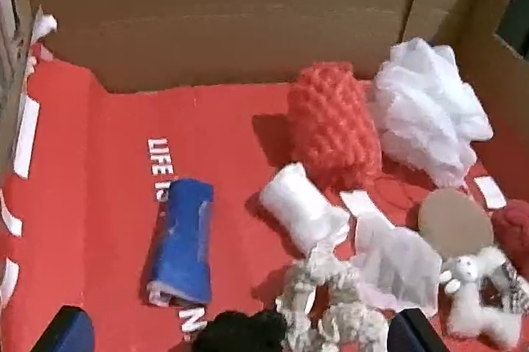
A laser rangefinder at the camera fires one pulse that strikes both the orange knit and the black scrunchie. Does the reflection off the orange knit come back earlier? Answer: No.
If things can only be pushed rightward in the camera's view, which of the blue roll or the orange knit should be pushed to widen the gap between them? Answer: The orange knit.
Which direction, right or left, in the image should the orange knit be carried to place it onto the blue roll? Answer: Left.
